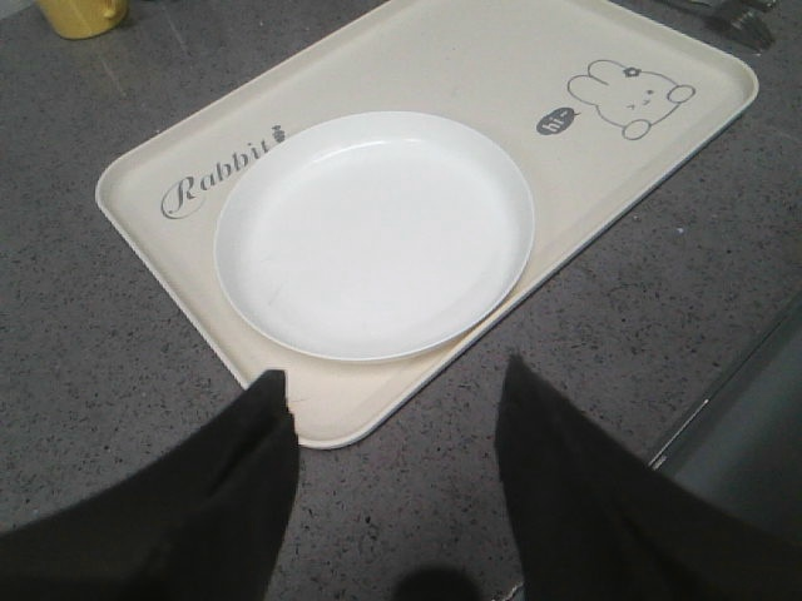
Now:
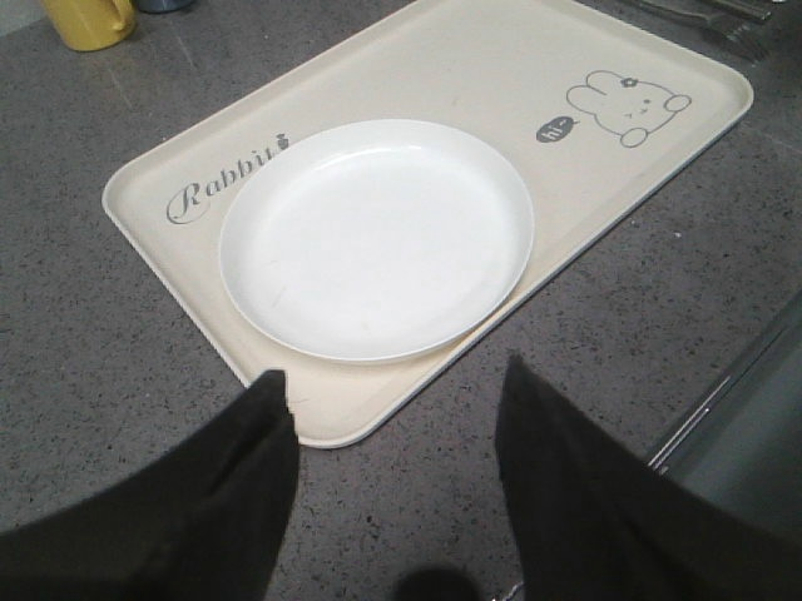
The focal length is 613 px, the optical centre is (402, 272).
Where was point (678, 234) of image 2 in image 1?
[681, 230]
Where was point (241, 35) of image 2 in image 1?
[235, 22]
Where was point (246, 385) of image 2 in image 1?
[243, 384]
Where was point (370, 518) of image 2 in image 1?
[369, 519]
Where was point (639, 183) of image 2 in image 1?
[641, 176]
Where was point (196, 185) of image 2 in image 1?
[190, 179]
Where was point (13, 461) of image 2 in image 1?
[9, 461]
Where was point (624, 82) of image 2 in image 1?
[627, 71]
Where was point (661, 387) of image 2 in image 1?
[662, 386]
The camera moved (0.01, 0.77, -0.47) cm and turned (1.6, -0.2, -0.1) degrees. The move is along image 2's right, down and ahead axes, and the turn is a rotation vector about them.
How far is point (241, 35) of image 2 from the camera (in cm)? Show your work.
In image 1: (235, 22)
Lens distortion: small
With the camera's turn undone = (235, 22) rotated by (-1.6, 0.2, 0.1) degrees = (240, 42)
Shift in y = 42 - 35 = 7 px, too small to triangulate
Depth ≈ 53.2 cm
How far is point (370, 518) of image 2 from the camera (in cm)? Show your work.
In image 1: (369, 519)
Lens distortion: small
With the camera's turn undone = (369, 519) rotated by (-1.6, 0.2, 0.1) degrees = (370, 539)
Shift in y = 539 - 518 = 21 px
Pixels from centre = 539 - 272 = 267 px
Depth = (focal length × move down - pixels from centre × move ahead) / shift = (613 × 0.77 - 267 × (-0.47)) / 21 = (472.01 - (-125.49)) / 21 = 597.5 / 21 = 28.5 cm
